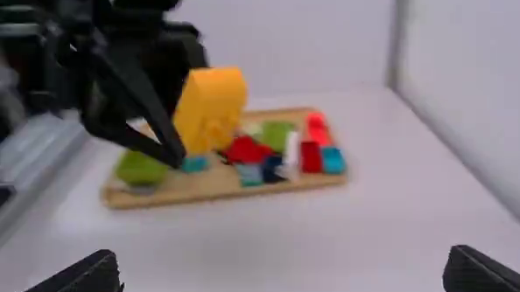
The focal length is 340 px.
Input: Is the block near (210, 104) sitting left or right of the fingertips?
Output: left
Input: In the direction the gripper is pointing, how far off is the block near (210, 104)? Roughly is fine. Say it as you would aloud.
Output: one hundred five millimetres
